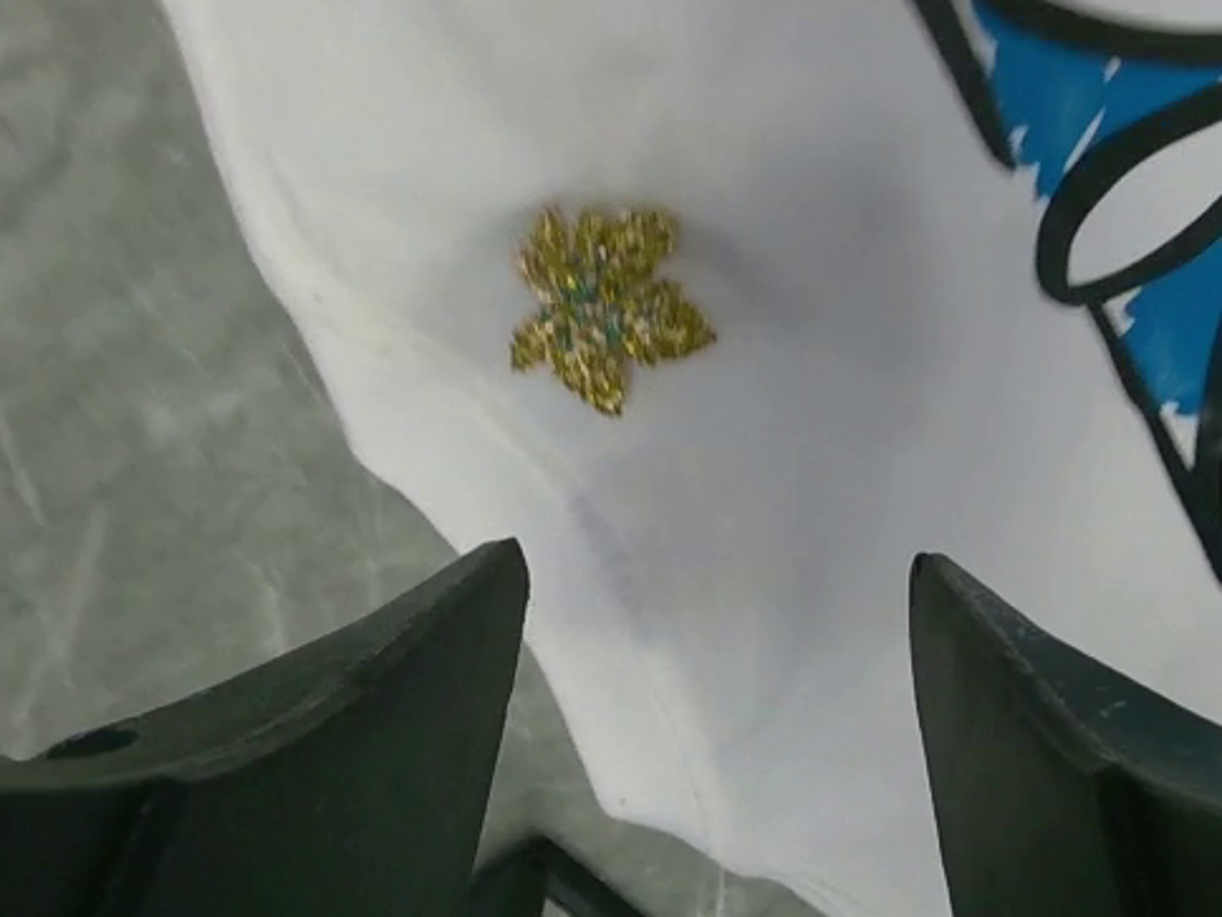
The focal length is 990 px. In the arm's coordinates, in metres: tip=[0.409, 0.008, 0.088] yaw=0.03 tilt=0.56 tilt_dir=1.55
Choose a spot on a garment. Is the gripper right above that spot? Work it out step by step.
Garment: pixel (1107, 274)
Where the gripper would land: (721, 428)
Offset right in the image ≈ 0.081 m
Offset up in the image ≈ 0.035 m
Image right, in the arm's axes = (cos(yaw), sin(yaw)) = (cos(0.03), sin(0.03)) = (1.000, 0.030)
Image up, in the arm's axes = (-sin(yaw), cos(yaw)) = (-0.030, 1.000)
Move = offset right * image right + offset up * image up = 0.081 * (1.000, 0.030) + 0.035 * (-0.030, 1.000) = (0.080, 0.037) m
New position = tip + move = (0.409, 0.008) + (0.080, 0.037) = (0.489, 0.045) m
Distance to move = sqrt(0.080^2 + 0.037^2) = 0.088 m
Lined up (within 0.02 m)? 0.088 >= 0.02, so no
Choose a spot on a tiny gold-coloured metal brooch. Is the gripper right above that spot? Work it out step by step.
Tiny gold-coloured metal brooch: pixel (609, 317)
Where the gripper would land: (721, 428)
Offset right in the image ≈ -0.022 m
Offset up in the image ≈ 0.026 m
Image right, in the arm's axes = (cos(yaw), sin(yaw)) = (cos(0.03), sin(0.03)) = (1.000, 0.030)
Image up, in the arm's axes = (-sin(yaw), cos(yaw)) = (-0.030, 1.000)
Move = offset right * image right + offset up * image up = -0.022 * (1.000, 0.030) + 0.026 * (-0.030, 1.000) = (-0.023, 0.025) m
New position = tip + move = (0.409, 0.008) + (-0.023, 0.025) = (0.386, 0.033) m
Distance to move = sqrt((-0.023)^2 + 0.025^2) = 0.034 m
Lined up (within 0.02 m)? 0.034 >= 0.02, so no
